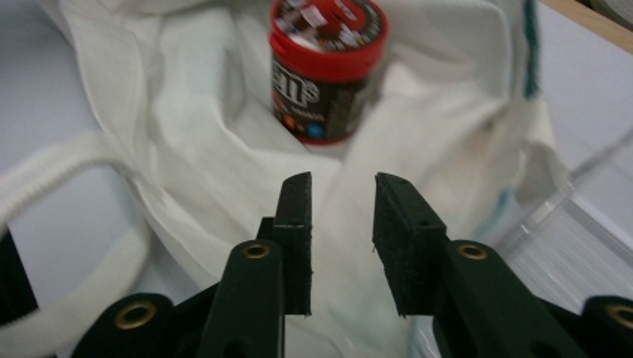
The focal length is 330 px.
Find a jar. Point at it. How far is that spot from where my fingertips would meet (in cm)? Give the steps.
Where the fingertips would meet: at (341, 197), depth ≈ 11.2 cm
Jar: at (329, 67), depth ≈ 16.2 cm
Ahead = object depth − fingertip depth = 16.2 − 11.2 = 5.0 cm
Right of the fingertips ≈ -0.2 cm
Down from the fingertips ≈ -6.2 cm
Distance = √(ahead² + right² + down²) = √(5.0² + (-0.2)² + (-6.2)²) = 8.0 cm
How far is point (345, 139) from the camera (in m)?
0.219
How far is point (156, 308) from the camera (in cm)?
5.7
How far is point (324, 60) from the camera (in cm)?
15.9
